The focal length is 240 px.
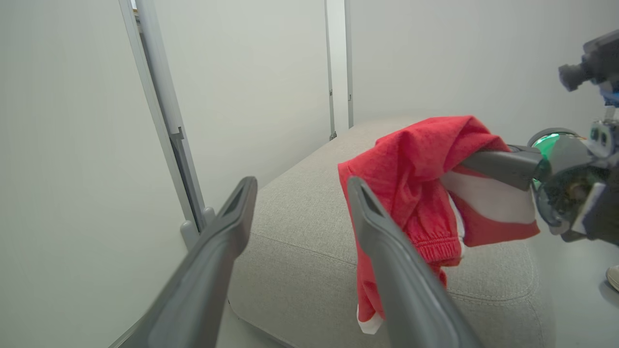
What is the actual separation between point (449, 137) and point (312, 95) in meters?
1.182

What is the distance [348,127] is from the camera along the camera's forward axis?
1.507m

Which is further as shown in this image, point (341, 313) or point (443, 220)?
point (341, 313)

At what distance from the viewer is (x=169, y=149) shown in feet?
2.044

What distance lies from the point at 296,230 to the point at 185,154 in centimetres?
43.4

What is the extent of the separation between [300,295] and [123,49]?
621 millimetres

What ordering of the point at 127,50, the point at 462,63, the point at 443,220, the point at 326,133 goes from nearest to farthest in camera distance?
1. the point at 443,220
2. the point at 127,50
3. the point at 462,63
4. the point at 326,133

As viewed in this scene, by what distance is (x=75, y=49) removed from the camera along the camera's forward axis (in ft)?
1.395

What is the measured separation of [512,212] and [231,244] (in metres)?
0.209

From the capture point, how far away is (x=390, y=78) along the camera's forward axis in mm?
1237

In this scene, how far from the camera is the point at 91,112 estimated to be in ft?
1.511

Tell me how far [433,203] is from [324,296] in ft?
0.837

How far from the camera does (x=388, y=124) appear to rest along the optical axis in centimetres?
100.9

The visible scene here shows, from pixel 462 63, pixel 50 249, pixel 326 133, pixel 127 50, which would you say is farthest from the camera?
pixel 326 133

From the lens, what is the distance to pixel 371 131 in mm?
938

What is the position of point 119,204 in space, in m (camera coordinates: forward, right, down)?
(0.521, -0.429, 0.085)

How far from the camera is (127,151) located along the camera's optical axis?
0.530 meters

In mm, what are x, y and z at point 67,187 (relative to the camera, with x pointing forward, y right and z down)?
(435, -466, 39)

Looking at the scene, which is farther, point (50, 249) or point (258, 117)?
point (258, 117)

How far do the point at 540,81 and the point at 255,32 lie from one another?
3.730 feet

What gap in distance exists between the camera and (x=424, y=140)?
0.162 metres

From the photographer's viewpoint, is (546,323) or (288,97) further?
(288,97)

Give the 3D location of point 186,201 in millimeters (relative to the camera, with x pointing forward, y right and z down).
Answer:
(682, -357, 100)
